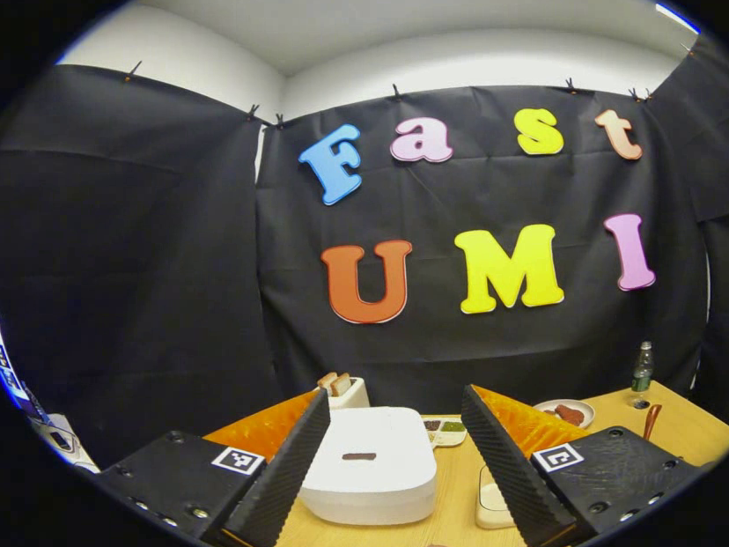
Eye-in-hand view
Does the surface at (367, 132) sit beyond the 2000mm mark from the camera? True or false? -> False
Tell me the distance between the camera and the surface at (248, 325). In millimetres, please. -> It's roughly 977mm from the lens.
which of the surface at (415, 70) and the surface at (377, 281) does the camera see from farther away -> The surface at (415, 70) is further away.
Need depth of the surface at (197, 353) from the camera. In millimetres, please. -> 785mm.
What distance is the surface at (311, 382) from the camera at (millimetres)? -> The depth is 1002mm.
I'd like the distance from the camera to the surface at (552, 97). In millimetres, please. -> Its depth is about 782mm.
